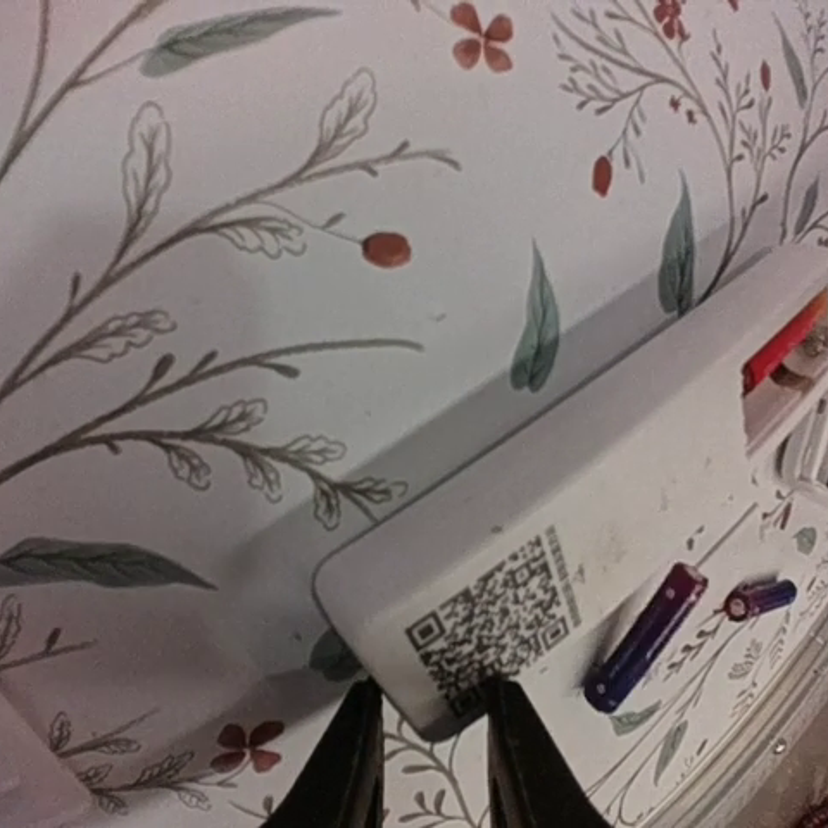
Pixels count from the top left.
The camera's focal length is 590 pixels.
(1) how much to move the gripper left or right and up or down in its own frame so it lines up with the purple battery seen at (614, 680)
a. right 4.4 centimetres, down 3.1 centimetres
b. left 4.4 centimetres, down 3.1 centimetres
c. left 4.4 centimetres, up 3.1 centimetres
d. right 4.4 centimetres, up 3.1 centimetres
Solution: a
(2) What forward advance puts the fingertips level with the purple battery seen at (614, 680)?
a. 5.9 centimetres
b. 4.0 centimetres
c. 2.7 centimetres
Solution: c
